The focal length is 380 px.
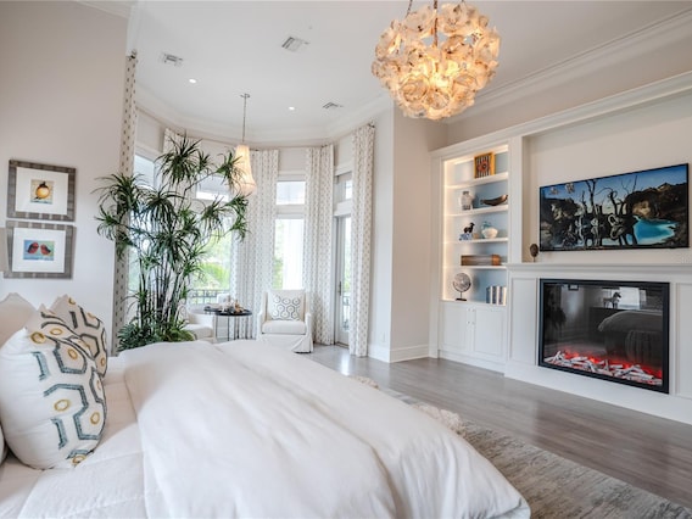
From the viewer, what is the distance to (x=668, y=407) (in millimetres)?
3345

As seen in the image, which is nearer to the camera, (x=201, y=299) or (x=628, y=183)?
(x=628, y=183)

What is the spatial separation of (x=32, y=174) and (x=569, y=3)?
4.81m

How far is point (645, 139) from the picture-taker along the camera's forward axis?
3.80 m

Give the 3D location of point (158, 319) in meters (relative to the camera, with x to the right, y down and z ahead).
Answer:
(-1.89, 0.61, 3.76)

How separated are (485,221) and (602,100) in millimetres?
1860

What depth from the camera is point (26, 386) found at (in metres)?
1.07

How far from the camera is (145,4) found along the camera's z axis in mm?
3387

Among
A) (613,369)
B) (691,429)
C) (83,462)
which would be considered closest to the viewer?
(83,462)

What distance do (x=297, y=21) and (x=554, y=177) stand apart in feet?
10.7

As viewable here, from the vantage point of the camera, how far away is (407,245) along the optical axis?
527 centimetres

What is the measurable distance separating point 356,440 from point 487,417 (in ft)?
8.08

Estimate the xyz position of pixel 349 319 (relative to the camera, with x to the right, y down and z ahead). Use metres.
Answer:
(0.04, 0.95, 6.02)

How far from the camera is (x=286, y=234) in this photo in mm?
6571

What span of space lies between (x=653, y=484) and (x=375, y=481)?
7.17 ft

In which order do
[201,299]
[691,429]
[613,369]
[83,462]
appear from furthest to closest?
1. [201,299]
2. [613,369]
3. [691,429]
4. [83,462]

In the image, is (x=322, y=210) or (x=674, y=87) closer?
(x=674, y=87)

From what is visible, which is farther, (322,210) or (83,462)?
(322,210)

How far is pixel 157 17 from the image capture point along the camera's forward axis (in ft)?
11.7

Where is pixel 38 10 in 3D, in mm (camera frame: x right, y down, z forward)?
(-2588, -2095, 3087)

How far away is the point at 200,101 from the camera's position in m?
5.37

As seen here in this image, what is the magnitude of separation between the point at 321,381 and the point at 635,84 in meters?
4.40

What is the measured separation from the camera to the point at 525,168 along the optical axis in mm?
4583
